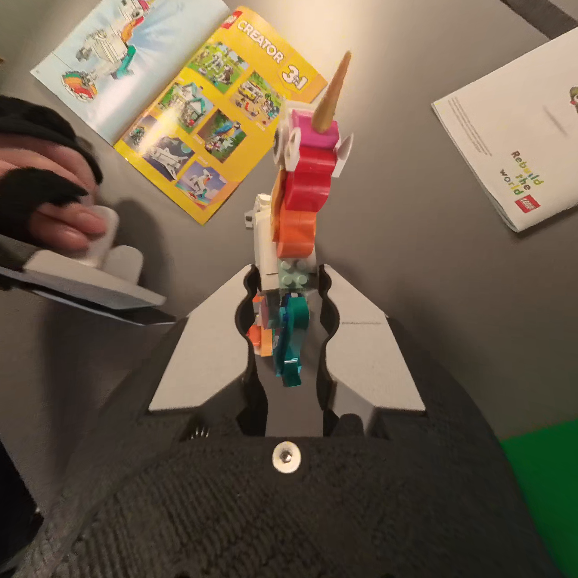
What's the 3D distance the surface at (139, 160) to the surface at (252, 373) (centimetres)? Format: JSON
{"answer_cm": 23.2}
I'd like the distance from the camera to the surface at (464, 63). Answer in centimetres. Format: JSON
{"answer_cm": 20.7}
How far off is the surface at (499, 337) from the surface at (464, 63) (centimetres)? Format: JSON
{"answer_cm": 23.0}
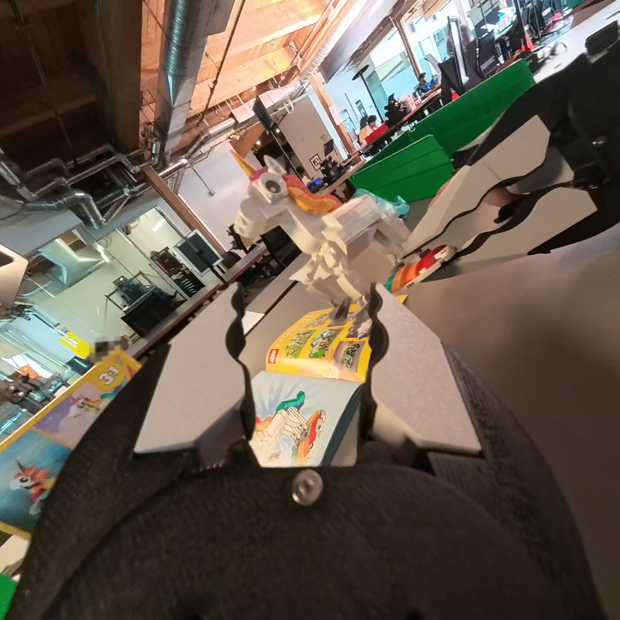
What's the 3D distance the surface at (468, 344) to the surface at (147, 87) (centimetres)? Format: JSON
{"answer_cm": 516.5}
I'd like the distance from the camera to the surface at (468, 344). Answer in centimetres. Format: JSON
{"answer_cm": 19.9}
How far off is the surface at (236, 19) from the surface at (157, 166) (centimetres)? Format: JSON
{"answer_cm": 263.4}
